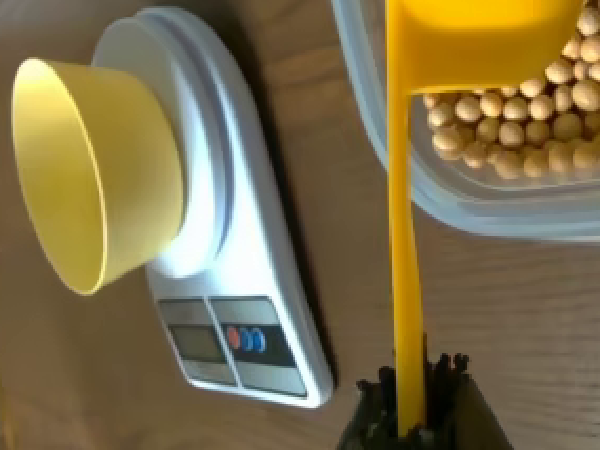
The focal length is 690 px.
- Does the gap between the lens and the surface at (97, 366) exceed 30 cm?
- Yes
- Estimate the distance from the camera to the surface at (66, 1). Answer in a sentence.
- The picture puts the surface at (66, 1) at a depth of 52.9 cm.
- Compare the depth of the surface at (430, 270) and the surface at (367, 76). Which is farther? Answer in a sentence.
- In terms of distance to the camera, between the surface at (430, 270) and the surface at (367, 76) the larger belongs to the surface at (430, 270).
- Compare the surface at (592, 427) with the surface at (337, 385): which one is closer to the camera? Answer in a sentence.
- Between the surface at (592, 427) and the surface at (337, 385), the lens is nearest to the surface at (592, 427).
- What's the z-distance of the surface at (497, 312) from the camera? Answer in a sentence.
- The estimated depth of the surface at (497, 312) from the camera is 25.0 cm.
